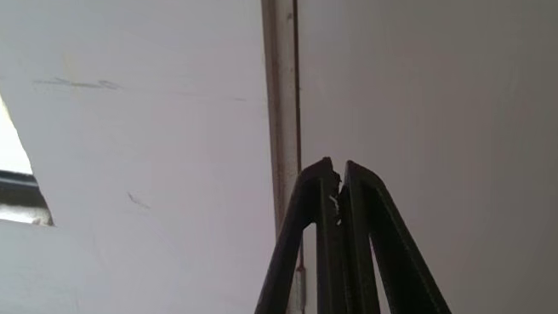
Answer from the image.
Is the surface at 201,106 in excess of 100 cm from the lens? no
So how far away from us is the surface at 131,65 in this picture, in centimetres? 70.6 cm from the camera.
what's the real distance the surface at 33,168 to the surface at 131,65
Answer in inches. 11.0 in or so.
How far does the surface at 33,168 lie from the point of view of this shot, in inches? 33.9 in or so.
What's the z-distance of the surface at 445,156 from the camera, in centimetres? Maybe 70.6 cm.
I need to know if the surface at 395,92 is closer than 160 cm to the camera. yes
